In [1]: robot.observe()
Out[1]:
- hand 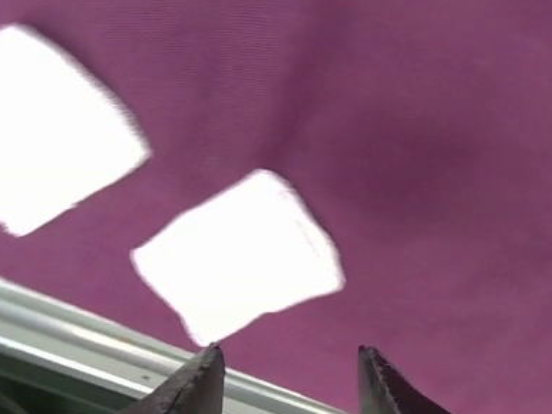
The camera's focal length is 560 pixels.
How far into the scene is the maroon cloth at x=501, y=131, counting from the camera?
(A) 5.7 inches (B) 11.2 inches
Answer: (A) 5.7 inches
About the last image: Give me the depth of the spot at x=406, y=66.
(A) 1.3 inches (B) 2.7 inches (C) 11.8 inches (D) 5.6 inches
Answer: (D) 5.6 inches
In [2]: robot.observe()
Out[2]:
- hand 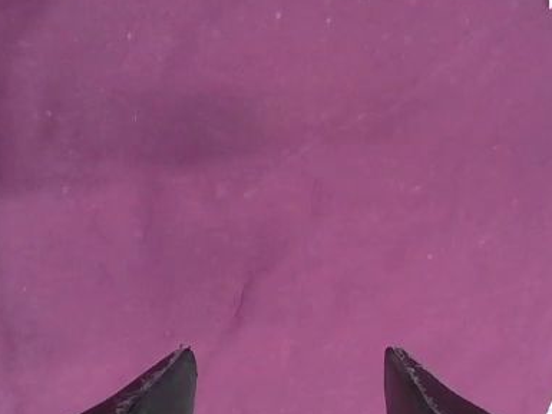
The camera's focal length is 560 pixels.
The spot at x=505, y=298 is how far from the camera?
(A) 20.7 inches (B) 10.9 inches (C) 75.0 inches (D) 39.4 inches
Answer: (B) 10.9 inches
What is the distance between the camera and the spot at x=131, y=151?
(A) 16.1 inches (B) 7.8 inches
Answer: (B) 7.8 inches
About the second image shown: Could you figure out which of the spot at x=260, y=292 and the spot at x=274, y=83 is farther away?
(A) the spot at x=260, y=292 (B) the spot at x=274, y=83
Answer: (A) the spot at x=260, y=292
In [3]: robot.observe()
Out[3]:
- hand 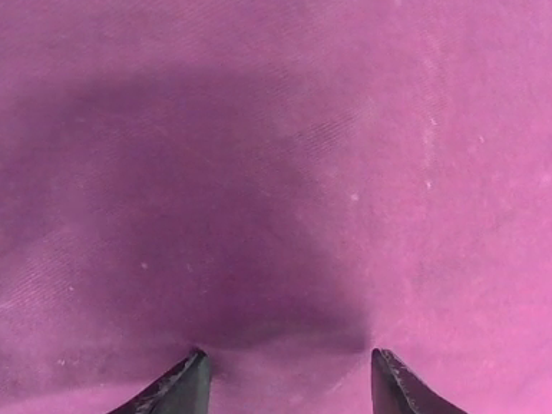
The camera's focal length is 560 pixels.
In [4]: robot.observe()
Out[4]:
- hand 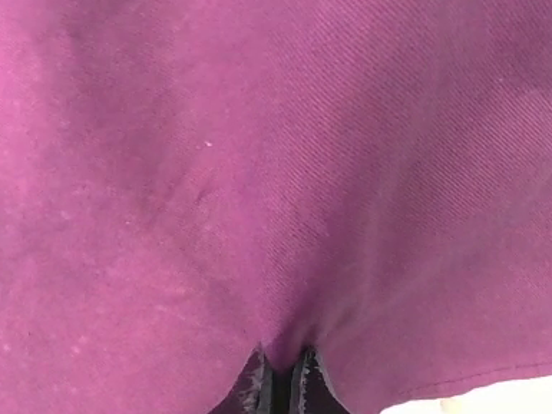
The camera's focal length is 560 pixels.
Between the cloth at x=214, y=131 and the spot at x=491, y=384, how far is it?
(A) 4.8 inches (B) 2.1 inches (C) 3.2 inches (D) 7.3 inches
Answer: (A) 4.8 inches
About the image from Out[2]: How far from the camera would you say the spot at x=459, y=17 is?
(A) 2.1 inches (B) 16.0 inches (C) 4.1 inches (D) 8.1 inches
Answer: (D) 8.1 inches
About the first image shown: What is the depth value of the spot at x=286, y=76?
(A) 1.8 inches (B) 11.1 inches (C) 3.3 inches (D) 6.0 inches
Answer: (D) 6.0 inches
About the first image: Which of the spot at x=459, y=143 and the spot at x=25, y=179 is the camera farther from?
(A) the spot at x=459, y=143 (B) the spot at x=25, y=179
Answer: (B) the spot at x=25, y=179
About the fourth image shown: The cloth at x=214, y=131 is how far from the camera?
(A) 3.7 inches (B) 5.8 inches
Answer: (B) 5.8 inches
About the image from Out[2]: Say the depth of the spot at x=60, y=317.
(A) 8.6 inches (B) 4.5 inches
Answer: (A) 8.6 inches
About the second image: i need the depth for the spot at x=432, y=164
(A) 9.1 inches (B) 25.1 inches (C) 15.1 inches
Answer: (A) 9.1 inches
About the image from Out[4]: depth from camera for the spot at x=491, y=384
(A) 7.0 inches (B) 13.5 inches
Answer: (A) 7.0 inches
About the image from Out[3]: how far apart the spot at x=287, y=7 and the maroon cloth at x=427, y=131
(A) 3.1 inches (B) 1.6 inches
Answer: (B) 1.6 inches
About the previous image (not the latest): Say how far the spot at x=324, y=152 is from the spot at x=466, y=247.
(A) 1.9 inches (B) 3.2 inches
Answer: (A) 1.9 inches
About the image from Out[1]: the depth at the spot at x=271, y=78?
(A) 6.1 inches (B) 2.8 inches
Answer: (A) 6.1 inches
